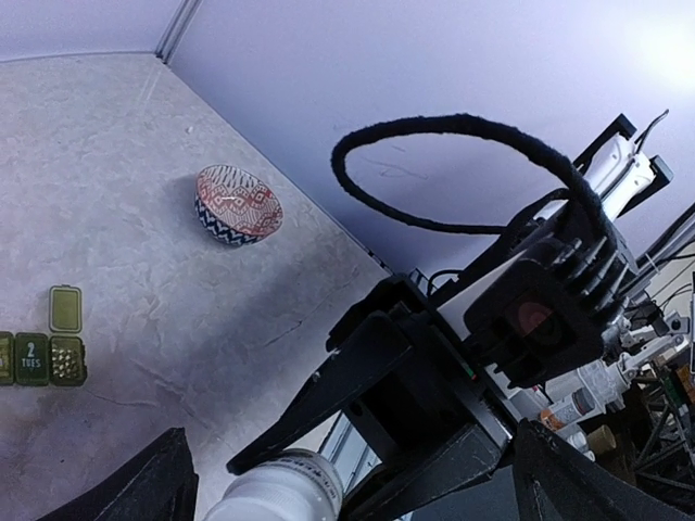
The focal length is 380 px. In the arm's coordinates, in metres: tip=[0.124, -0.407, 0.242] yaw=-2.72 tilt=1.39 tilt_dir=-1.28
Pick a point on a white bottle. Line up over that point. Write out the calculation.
White bottle: at (295, 487)
Where the gripper would land: (316, 469)
Error right in the image ≈ -0.010 m
Error up in the image ≈ -0.010 m
Image right, in the arm's axes = (cos(yaw), sin(yaw)) = (cos(-2.72), sin(-2.72)) = (-0.912, -0.409)
Image up, in the arm's axes = (-sin(yaw), cos(yaw)) = (0.409, -0.912)
Move = error right * image right + error up * image up = -0.010 * (-0.912, -0.409) + (-0.010) * (0.409, -0.912) = (0.005, 0.013) m
Target = tip + move = (0.124, -0.407) + (0.005, 0.013) = (0.129, -0.394) m
Distance to move = sqrt(0.005^2 + 0.013^2) = 0.014 m
Already lined up (within 0.02 m)? 0.014 < 0.02, so yes
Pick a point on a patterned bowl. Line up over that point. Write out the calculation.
Patterned bowl: at (237, 208)
Where the gripper would land: (316, 469)
Error right in the image ≈ -0.027 m
Error up in the image ≈ 0.388 m
Image right, in the arm's axes = (cos(yaw), sin(yaw)) = (cos(-2.72), sin(-2.72)) = (-0.912, -0.409)
Image up, in the arm's axes = (-sin(yaw), cos(yaw)) = (0.409, -0.912)
Move = error right * image right + error up * image up = -0.027 * (-0.912, -0.409) + 0.388 * (0.409, -0.912) = (0.183, -0.343) m
Target = tip + move = (0.124, -0.407) + (0.183, -0.343) = (0.307, -0.750) m
Distance to move = sqrt(0.183^2 + (-0.343)^2) = 0.389 m
Already lined up (within 0.02 m)? 0.389 >= 0.02, so no
